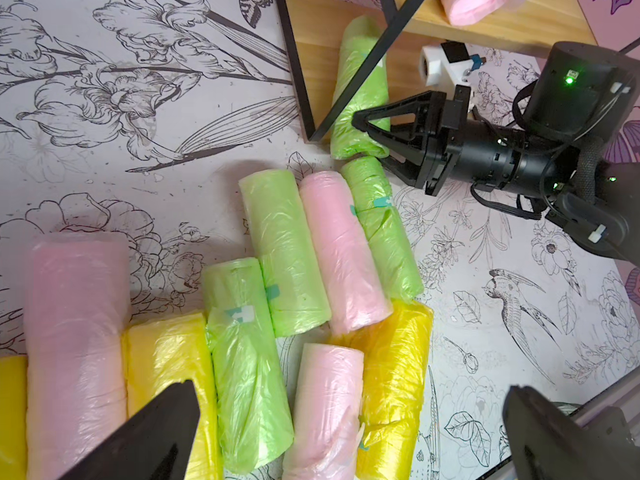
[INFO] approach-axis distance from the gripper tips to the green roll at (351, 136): 27.2 cm
